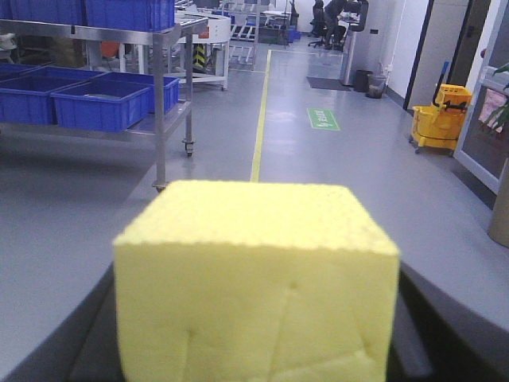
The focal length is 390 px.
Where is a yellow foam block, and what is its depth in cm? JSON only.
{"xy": [257, 278], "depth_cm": 7.2}
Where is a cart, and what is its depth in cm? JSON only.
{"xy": [160, 95], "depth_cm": 194.5}
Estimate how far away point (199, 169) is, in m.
2.596
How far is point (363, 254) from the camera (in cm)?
7.3
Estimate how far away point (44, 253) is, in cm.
167.4
